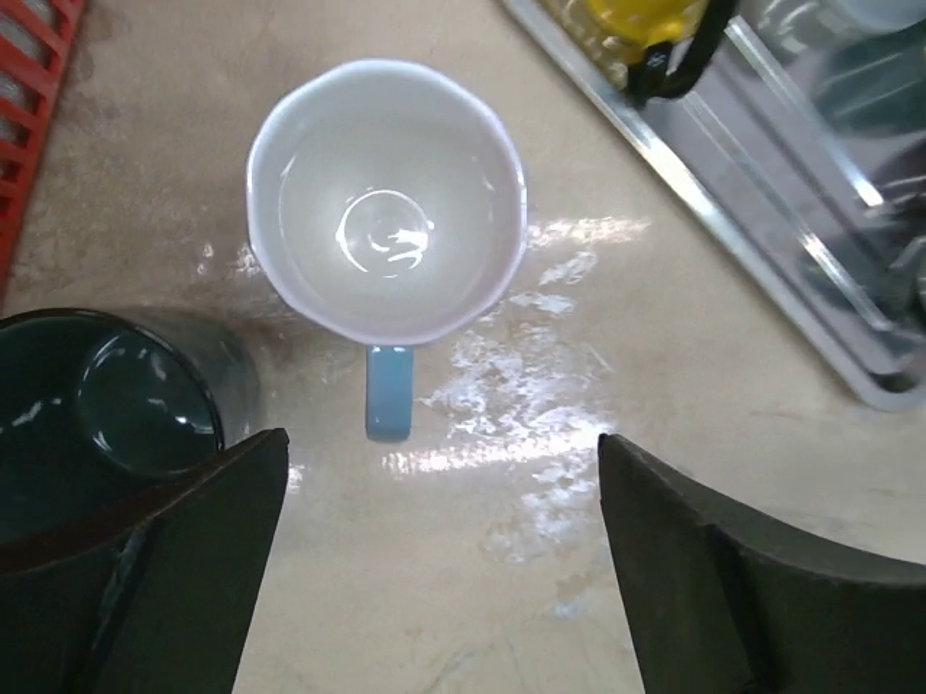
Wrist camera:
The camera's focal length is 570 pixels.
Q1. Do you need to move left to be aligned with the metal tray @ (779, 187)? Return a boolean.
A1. false

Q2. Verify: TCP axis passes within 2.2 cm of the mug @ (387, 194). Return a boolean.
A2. false

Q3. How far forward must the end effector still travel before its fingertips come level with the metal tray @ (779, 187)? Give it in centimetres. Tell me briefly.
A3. Close to 18.6 cm.

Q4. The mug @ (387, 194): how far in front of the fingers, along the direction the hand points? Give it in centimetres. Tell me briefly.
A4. Still 15.5 cm.

